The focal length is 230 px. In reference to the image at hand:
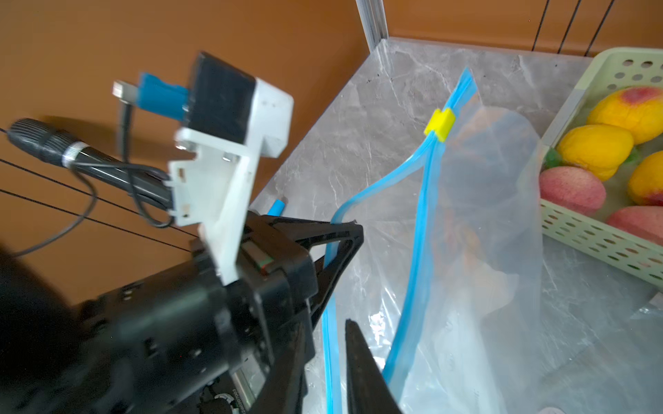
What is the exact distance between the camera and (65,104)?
0.32 metres

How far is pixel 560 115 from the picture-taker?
10.41 inches

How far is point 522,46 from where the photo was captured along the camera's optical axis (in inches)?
16.92

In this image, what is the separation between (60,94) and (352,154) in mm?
446

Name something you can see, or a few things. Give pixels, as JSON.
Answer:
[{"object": "clear zip-top bag", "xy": [476, 222]}]

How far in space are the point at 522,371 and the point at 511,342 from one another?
26mm

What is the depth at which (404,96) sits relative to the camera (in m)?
0.48

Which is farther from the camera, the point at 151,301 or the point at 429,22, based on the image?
the point at 429,22

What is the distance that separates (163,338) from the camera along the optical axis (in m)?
0.09

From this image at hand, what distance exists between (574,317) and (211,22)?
621 millimetres

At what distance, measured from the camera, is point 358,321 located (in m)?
0.34

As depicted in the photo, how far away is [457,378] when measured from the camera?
0.897 feet

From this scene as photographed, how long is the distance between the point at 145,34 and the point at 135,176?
0.644 ft

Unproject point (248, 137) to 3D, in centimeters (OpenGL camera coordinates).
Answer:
(-3.4, 2.7, -10.6)

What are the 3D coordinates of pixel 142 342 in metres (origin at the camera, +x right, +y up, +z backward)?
(-0.070, -0.051, -0.090)

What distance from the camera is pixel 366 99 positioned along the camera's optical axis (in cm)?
52.3

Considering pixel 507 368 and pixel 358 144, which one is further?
pixel 358 144

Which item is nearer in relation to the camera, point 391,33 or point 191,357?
point 191,357
